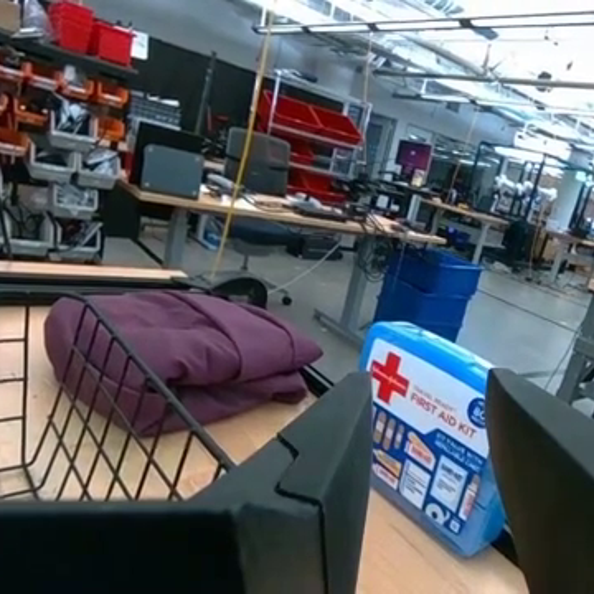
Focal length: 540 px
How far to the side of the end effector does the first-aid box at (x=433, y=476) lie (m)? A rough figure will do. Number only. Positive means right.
0.03

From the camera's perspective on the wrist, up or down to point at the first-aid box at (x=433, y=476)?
down

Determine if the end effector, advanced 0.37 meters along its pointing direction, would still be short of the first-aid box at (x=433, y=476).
No.

